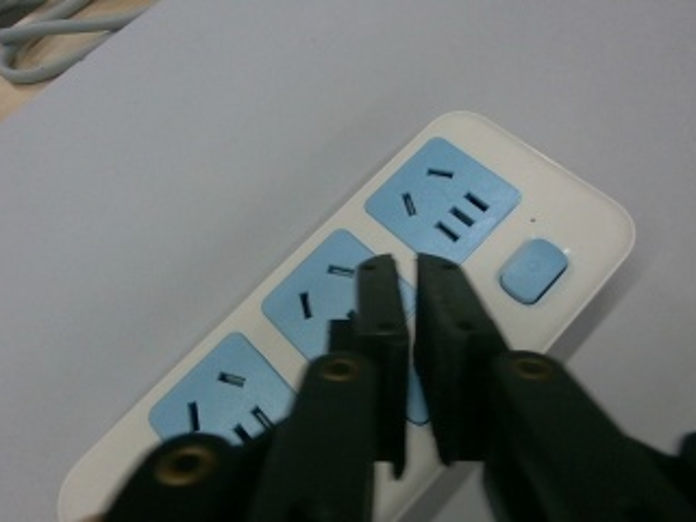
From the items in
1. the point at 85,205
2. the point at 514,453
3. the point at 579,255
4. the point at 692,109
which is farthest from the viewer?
the point at 85,205

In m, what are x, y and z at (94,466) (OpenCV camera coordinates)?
(-0.068, 0.055, 0.129)

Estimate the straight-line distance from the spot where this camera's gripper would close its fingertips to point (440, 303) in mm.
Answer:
31

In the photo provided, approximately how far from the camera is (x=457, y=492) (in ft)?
0.445

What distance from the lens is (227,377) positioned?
0.131 m

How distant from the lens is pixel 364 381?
0.224 feet

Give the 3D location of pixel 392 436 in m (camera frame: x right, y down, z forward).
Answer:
(0.007, 0.029, 0.077)

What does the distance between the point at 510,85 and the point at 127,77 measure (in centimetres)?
17.8

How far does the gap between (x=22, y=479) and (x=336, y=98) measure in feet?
0.597

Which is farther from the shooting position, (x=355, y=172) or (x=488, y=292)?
(x=355, y=172)

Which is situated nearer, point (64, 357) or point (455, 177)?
point (455, 177)

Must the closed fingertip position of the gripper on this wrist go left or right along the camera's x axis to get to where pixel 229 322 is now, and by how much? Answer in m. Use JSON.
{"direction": "left", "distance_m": 0.048}

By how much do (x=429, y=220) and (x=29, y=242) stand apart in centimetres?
17.0

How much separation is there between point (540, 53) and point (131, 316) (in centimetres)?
19.4

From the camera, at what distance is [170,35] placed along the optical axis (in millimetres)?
238

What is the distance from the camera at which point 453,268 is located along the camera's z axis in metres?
0.094

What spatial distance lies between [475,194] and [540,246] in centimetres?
2.4

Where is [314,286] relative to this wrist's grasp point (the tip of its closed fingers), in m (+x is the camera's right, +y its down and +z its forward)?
(-0.024, 0.000, 0.024)

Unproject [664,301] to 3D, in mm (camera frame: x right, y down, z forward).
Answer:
(101, 13, 146)

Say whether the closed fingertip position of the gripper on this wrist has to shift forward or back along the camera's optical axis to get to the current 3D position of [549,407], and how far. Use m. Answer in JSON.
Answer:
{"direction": "back", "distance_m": 0.053}

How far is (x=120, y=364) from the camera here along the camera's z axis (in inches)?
6.79

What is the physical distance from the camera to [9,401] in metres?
0.175

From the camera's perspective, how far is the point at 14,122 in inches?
9.15

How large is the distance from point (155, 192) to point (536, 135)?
6.13 inches

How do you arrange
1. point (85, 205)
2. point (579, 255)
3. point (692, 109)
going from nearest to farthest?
point (579, 255), point (692, 109), point (85, 205)

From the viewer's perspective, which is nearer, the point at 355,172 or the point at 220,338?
the point at 220,338

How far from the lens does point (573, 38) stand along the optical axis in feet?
0.636
